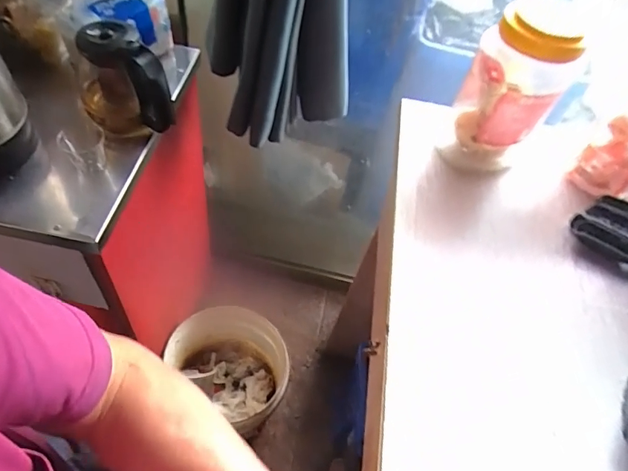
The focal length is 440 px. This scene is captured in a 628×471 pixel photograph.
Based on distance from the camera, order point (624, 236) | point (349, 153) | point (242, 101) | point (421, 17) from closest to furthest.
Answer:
point (624, 236), point (242, 101), point (421, 17), point (349, 153)

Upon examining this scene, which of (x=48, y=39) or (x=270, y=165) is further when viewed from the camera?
(x=270, y=165)

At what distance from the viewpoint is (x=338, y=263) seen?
1.447m

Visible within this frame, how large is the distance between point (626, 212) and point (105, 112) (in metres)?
0.669

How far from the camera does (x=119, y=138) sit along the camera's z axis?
621mm

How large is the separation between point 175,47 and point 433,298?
635 millimetres

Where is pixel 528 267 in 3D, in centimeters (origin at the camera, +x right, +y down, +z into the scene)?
(22.7, 3.7, 49.8)

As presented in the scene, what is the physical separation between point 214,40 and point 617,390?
2.248 ft

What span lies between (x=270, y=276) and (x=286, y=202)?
0.248 m

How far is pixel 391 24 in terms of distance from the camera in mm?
895

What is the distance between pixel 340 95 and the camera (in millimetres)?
698

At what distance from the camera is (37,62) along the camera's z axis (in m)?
0.705

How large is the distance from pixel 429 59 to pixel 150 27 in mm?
653

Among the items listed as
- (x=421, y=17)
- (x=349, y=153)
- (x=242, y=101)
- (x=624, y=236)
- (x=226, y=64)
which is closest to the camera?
(x=624, y=236)

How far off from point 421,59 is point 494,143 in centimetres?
62.9

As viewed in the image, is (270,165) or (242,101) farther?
(270,165)

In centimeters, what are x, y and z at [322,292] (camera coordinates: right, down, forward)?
(2.3, 17.5, 134.1)

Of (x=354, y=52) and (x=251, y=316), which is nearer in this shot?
(x=354, y=52)

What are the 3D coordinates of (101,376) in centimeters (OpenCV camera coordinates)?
(-15.5, 10.3, 30.3)

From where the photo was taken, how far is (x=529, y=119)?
0.520 m

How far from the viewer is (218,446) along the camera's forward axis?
302mm

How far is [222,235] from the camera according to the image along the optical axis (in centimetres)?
156.8

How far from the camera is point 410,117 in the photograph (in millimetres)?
609
